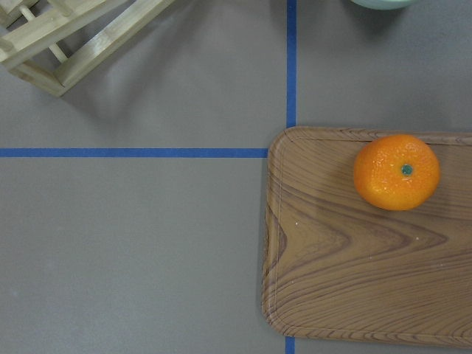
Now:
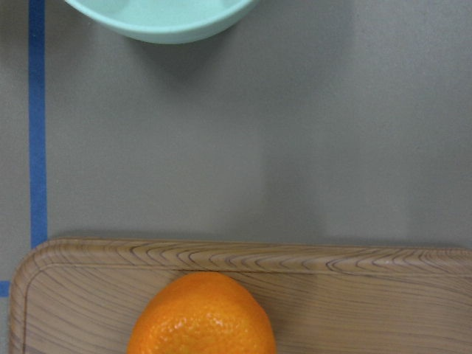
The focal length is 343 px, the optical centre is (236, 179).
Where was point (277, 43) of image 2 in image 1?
[433, 12]
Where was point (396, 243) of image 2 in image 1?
out of view
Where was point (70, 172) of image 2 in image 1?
[310, 86]
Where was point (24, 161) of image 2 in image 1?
[284, 79]
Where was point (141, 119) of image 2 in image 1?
[352, 56]
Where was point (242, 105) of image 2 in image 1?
[411, 48]
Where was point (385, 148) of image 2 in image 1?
out of view
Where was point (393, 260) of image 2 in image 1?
out of view
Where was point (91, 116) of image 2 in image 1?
[322, 54]
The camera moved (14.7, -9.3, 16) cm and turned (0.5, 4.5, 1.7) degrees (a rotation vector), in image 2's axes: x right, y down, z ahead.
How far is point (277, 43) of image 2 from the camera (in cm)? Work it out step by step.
Same point in image 1: (433, 12)
Lens distortion: small
Without the rotation = (433, 12) rotated by (-0.5, -4.5, -1.7) degrees = (393, 17)
Parallax in x = 393 - 277 = 116 px
Pixels from centre = 393 - 236 = 157 px
Depth = (focal length * move right - pixels from centre * move ahead) / parallax = (343 * 14.7 - 157 * 16) / 116 = (5042.1 - 2512) / 116 = 2530.1 / 116 = 21.8 cm
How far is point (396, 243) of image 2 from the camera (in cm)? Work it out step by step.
Same point in image 1: out of view, so can't triangulate
Depth by eye ~ 21.2 cm
